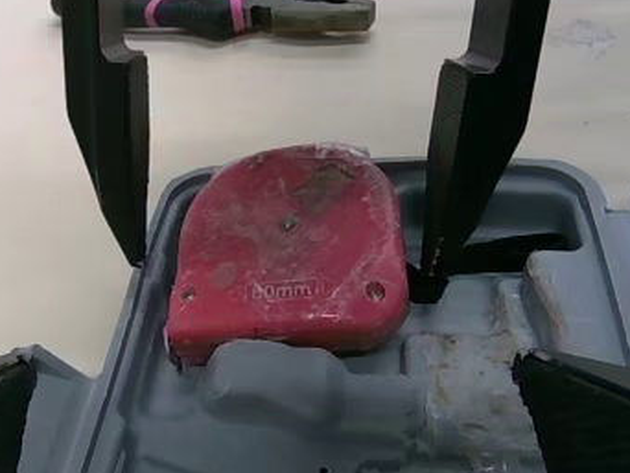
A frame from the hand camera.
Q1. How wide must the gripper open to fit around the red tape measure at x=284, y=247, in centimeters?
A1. 5.8 cm

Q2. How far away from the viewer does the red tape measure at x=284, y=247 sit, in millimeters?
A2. 180 mm

